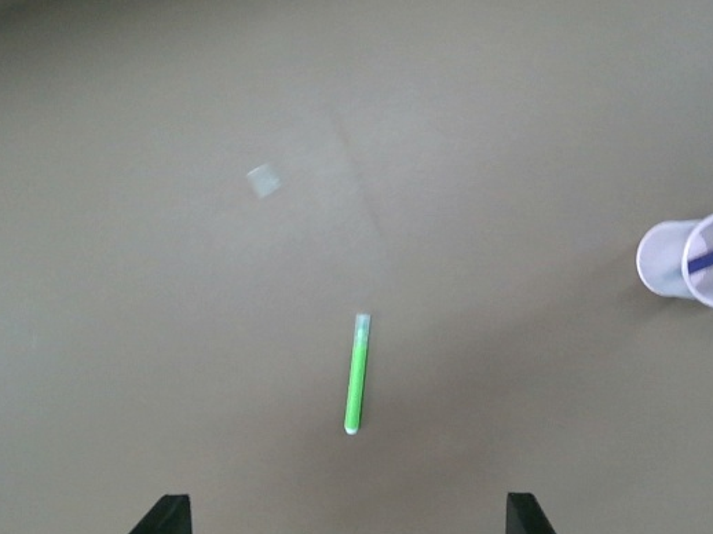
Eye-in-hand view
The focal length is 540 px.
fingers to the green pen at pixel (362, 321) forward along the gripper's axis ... 41.4 centimetres.
